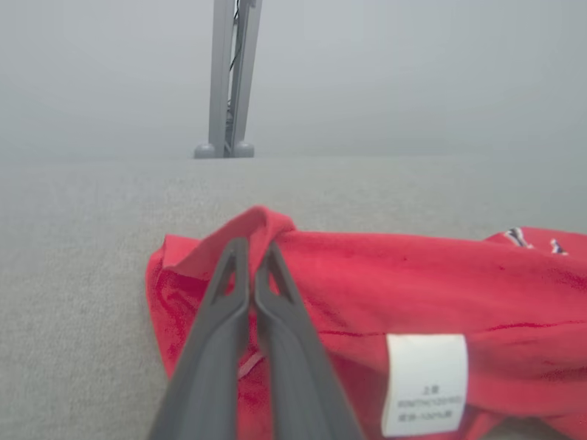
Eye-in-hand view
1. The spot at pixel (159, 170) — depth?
349 mm
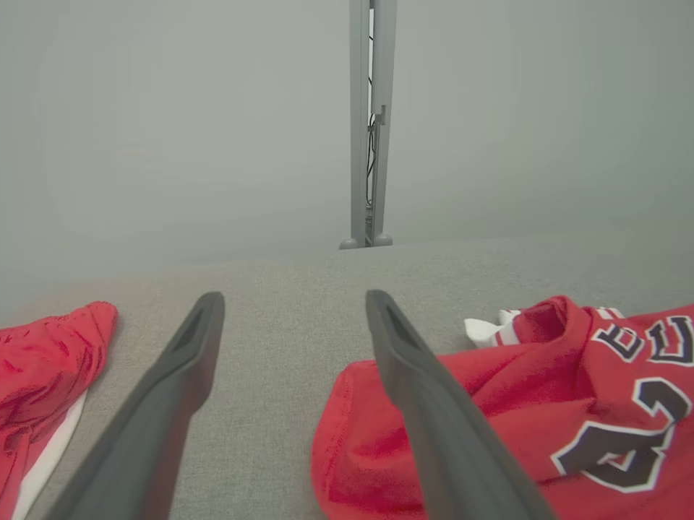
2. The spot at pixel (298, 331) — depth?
329 mm
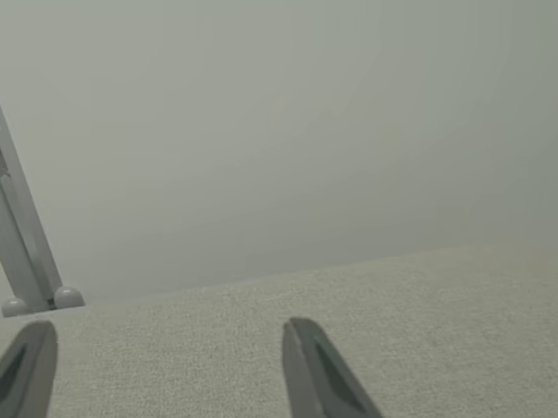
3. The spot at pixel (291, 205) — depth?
722 mm
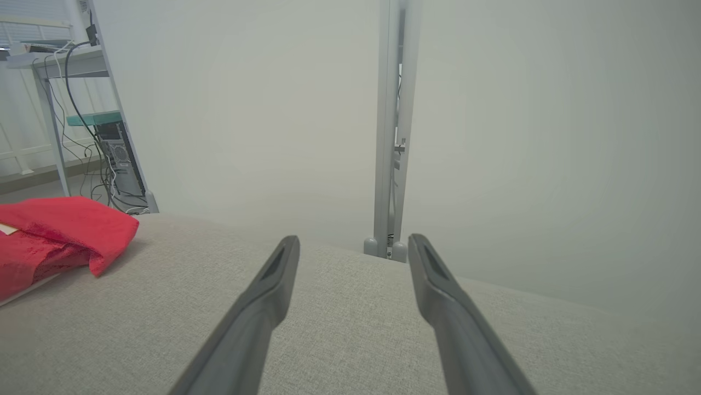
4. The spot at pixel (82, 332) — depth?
273 mm
